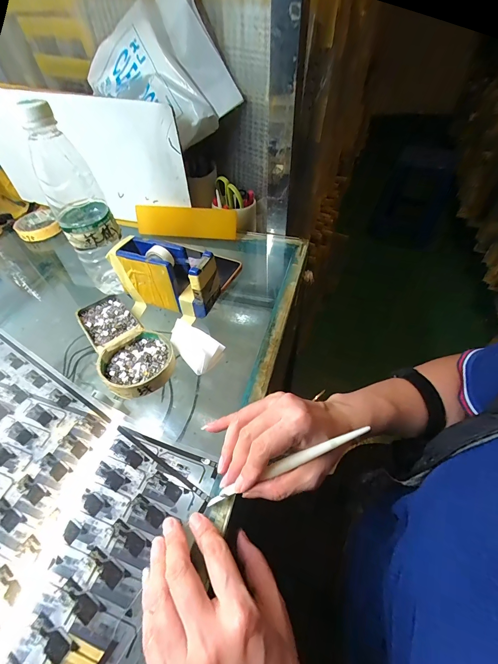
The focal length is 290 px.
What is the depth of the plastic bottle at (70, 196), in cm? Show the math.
Edges: (25, 99), (122, 292)
True size ≈ 27.5 cm
Apparent size = √((122 - 25)² + (292 - 99)²) = 216 px
Depth = focal length × true size / apparent size = 290 × 27.5 / 216 = 36.9 cm
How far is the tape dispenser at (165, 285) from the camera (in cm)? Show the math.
Edges: (106, 254), (236, 276)
True size ≈ 17.3 cm
Apparent size = √((236 - 106)² + (276 - 254)²) = 132 px
Depth = focal length × true size / apparent size = 290 × 17.3 / 132 = 38.0 cm
